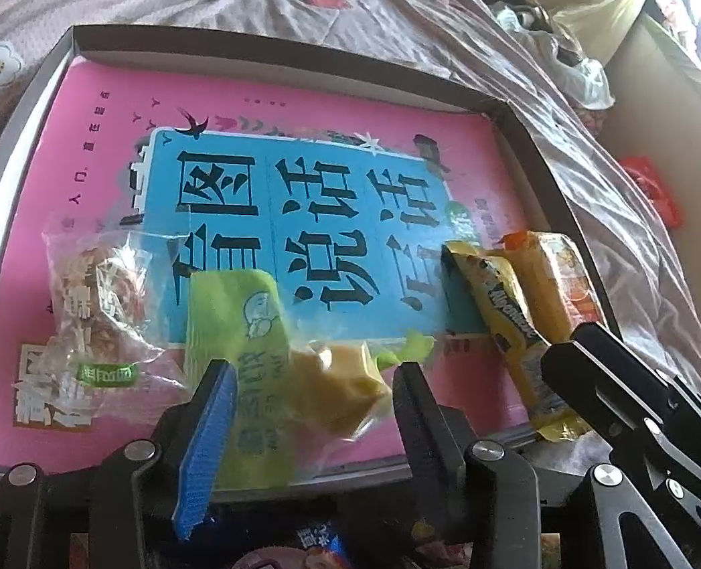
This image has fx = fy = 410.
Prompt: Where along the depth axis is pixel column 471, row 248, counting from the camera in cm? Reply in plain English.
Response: Depth: 21.6 centimetres.

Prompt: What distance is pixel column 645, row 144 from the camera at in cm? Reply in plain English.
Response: That's 125.3 centimetres.

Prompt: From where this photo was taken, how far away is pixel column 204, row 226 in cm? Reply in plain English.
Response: Looks like 16.9 centimetres.

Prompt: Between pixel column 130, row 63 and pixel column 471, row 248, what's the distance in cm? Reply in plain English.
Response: It's about 22.1 centimetres.

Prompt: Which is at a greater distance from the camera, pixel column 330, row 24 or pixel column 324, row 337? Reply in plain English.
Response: The more distant is pixel column 330, row 24.

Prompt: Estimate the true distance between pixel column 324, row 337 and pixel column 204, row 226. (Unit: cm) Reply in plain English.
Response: About 7.0 centimetres, straight-line.

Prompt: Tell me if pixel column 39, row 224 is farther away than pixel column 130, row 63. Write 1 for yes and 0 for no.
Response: 0

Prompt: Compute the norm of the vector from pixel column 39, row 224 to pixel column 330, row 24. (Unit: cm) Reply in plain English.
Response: About 30.1 centimetres apart.

